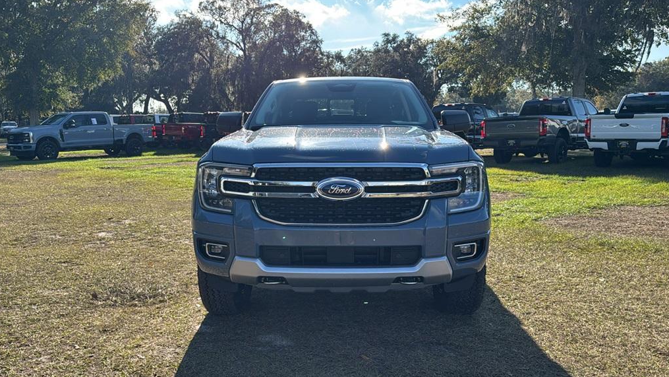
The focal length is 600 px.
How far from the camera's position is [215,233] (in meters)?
3.68

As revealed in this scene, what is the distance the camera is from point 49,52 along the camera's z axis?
3147cm

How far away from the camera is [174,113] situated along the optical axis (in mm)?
30339

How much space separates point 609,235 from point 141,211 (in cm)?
655

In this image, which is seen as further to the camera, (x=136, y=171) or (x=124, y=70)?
(x=124, y=70)

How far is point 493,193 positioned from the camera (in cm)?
1106

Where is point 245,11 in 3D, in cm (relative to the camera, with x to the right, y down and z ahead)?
(-678, -1347, 4566)

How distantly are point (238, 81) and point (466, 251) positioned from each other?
44.4 metres

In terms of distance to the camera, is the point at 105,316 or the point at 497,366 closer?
the point at 497,366

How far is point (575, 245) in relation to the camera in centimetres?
650

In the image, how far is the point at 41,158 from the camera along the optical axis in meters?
22.5

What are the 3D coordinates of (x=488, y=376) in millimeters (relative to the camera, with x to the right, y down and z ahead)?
(867, 1055, 3364)

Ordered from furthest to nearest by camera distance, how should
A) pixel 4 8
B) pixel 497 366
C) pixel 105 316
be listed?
1. pixel 4 8
2. pixel 105 316
3. pixel 497 366

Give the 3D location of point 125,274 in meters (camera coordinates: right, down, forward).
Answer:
(-1.90, 0.79, 5.46)

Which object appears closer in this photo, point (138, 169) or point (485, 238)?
point (485, 238)

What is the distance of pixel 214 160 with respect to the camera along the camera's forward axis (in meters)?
3.78

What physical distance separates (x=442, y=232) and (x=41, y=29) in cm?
3312

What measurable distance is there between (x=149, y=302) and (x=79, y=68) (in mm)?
31774

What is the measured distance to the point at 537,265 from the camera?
5728mm

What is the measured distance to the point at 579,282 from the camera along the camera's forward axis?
16.8ft

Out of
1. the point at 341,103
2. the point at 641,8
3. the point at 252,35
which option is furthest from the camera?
the point at 252,35

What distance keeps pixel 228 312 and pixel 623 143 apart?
12.4 m

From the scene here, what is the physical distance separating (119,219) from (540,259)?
5.72 metres
